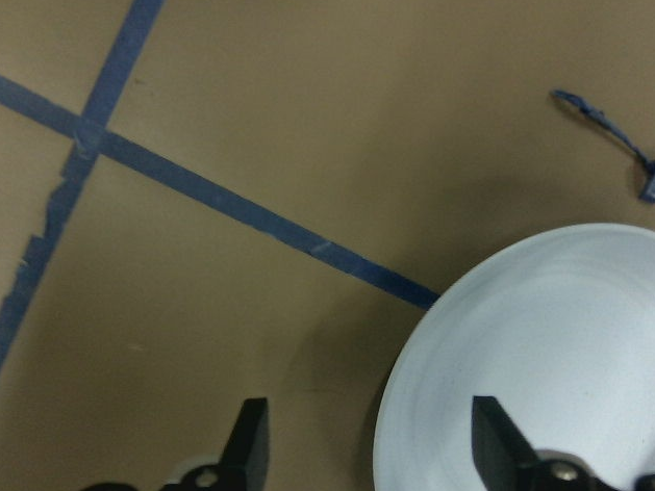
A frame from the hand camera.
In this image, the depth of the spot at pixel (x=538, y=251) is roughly 21.5 centimeters.
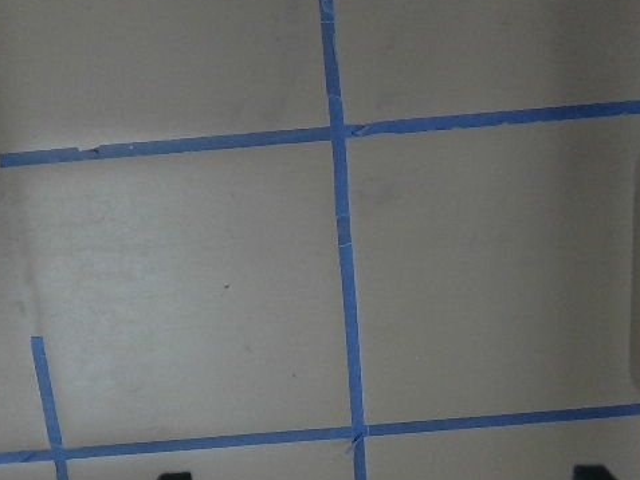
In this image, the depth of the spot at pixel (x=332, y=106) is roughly 45.6 centimeters.
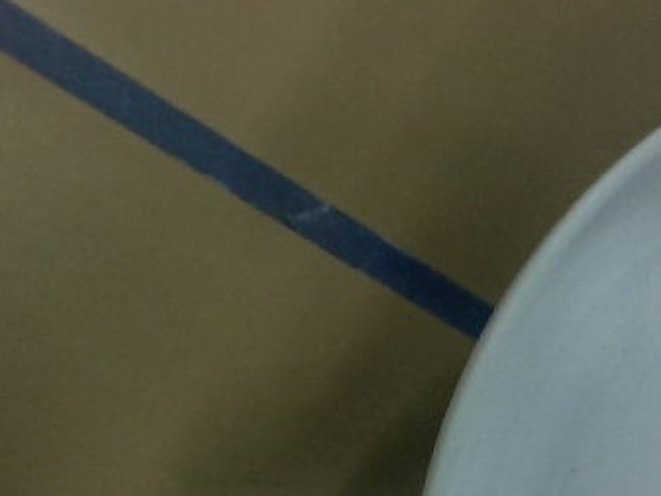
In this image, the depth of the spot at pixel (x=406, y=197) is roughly 22.0 centimeters.
